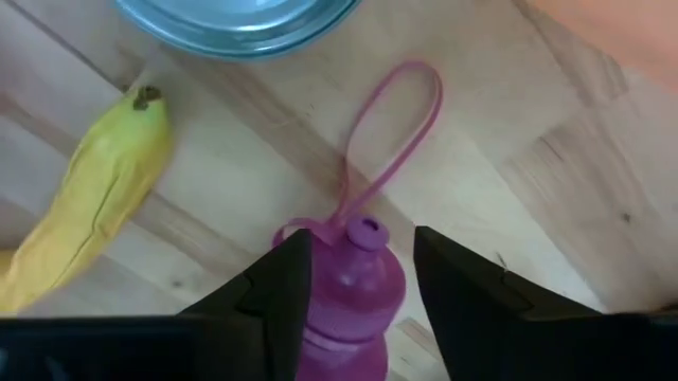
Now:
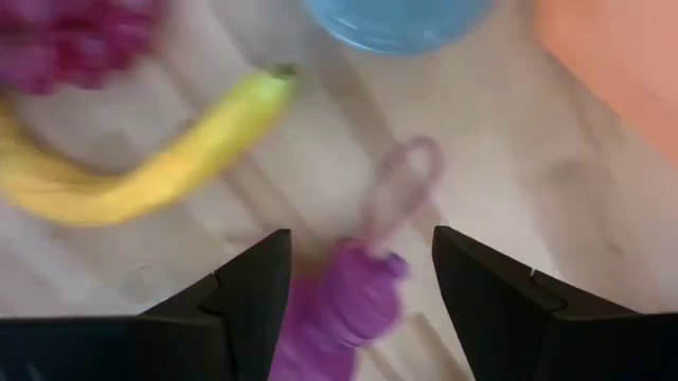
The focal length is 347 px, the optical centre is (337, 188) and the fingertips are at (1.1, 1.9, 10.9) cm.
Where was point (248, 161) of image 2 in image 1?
[157, 200]
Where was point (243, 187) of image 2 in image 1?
[164, 228]
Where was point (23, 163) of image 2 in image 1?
out of view
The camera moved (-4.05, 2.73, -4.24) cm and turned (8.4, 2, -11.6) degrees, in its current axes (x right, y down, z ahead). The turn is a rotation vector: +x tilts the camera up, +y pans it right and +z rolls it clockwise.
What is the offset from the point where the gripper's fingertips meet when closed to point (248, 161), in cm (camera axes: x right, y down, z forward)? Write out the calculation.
Same point in image 1: (157, 200)
Lens distortion: small
With the camera's turn undone = (157, 200) rotated by (-8.4, -2, 11.6) degrees = (136, 213)
Disparity in x = 136 - 248 = -112 px
Pixels from centre = 136 - 337 = -201 px
Depth = (focal length * move right - pixels from centre * move ahead) / disparity = (347 * (-4.05) - (-201) * (-4.24)) / (-112) = (-1405.35 - 852.24) / (-112) = -2257.59 / (-112) = 20.2 cm
Right of the camera = (x - centre x) * depth / focal length = (248 - 337) * 20.2 / 347 = -5.2 cm
Down from the camera = (y - centre y) * depth / focal length = (161 - 188) * 20.2 / 347 = -1.6 cm
Offset = (right, down, depth) - fingertips = (-5.2, -1.6, 20.2) - (1.1, 1.9, 10.9) = (-6.3, -3.5, 9.3) cm
Between the fingers? no
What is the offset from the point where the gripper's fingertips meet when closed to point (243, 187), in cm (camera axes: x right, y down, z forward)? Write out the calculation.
Same point in image 1: (164, 228)
Lens distortion: small
With the camera's turn undone = (164, 228) rotated by (-8.4, -2, 11.6) degrees = (135, 243)
Disparity in x = 135 - 243 = -108 px
Pixels from centre = 135 - 337 = -202 px
Depth = (focal length * move right - pixels from centre * move ahead) / disparity = (347 * (-4.05) - (-202) * (-4.24)) / (-108) = (-1405.35 - 856.48) / (-108) = -2261.83 / (-108) = 20.9 cm
Right of the camera = (x - centre x) * depth / focal length = (243 - 337) * 20.9 / 347 = -5.7 cm
Down from the camera = (y - centre y) * depth / focal length = (187 - 188) * 20.9 / 347 = -0.1 cm
Offset = (right, down, depth) - fingertips = (-5.7, -0.1, 20.9) - (1.1, 1.9, 10.9) = (-6.8, -2.0, 10.0) cm
Between the fingers? no
